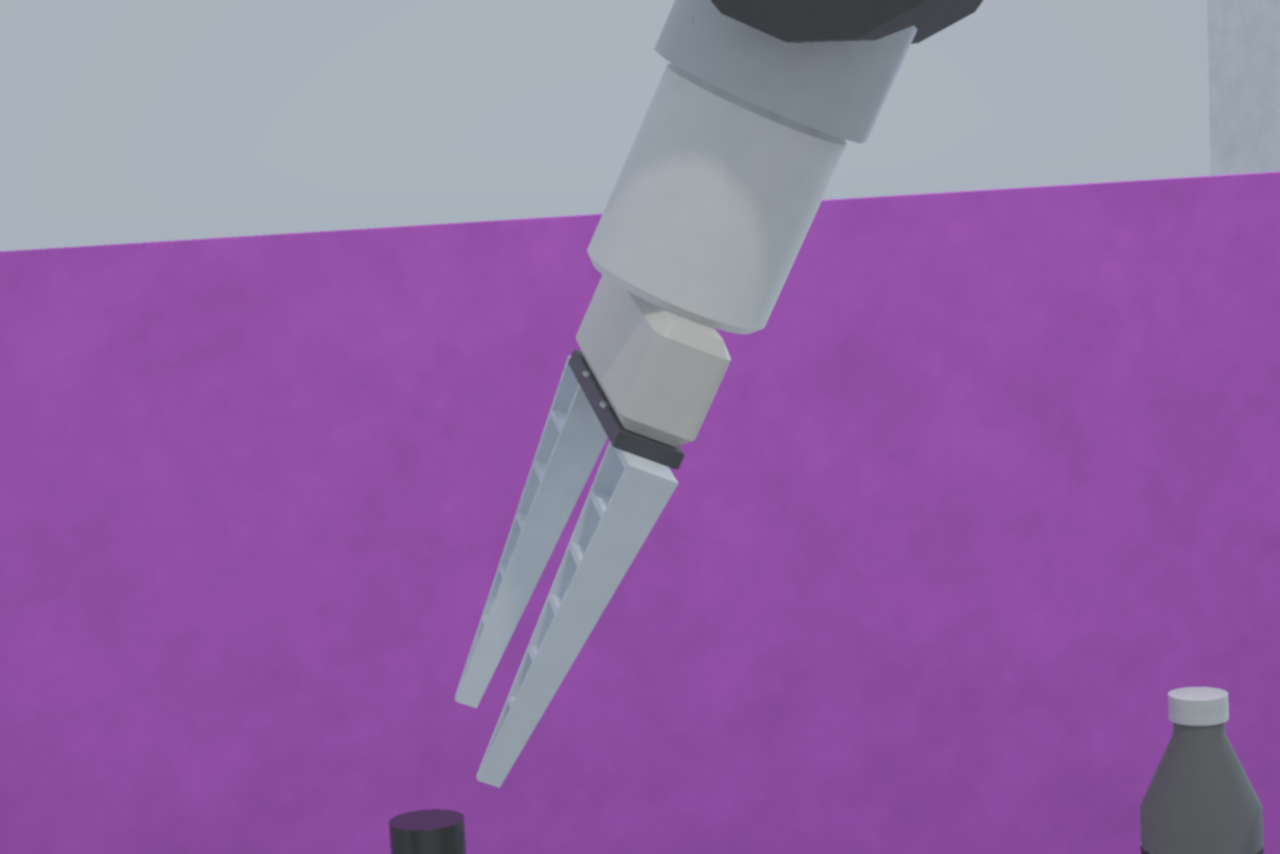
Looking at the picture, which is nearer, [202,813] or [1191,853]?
[1191,853]

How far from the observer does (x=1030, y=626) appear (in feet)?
5.193

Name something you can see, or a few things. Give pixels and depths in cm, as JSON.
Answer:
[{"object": "bottle", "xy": [1200, 785], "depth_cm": 127.0}]

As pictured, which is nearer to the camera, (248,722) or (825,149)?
(825,149)

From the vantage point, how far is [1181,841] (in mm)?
1269

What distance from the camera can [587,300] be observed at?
4.842 ft

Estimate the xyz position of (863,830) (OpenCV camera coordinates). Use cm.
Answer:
(13.9, 25.1, 156.3)

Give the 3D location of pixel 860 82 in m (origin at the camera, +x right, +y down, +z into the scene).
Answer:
(0.068, -0.107, 0.778)

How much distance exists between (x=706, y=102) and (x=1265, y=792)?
100.7 cm

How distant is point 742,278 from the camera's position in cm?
79.4

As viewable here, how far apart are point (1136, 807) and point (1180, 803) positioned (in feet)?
1.163

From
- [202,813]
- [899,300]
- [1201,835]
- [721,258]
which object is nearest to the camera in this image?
[721,258]

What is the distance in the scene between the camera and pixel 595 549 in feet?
2.587

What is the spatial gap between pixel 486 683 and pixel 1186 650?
32.97 inches

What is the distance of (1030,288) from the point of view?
1.559m

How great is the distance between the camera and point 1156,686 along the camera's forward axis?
5.295 ft

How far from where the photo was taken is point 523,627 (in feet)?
4.871

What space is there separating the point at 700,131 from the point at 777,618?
2.561ft
